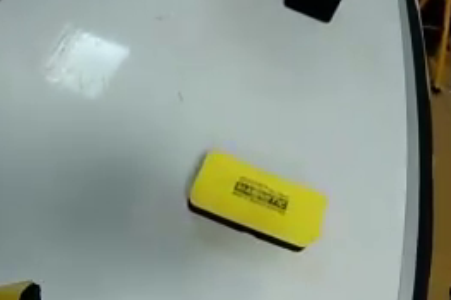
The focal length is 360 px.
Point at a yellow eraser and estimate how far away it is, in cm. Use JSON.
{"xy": [234, 194], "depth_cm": 29.1}
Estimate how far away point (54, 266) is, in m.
0.244
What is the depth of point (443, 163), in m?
1.446
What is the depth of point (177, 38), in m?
0.407
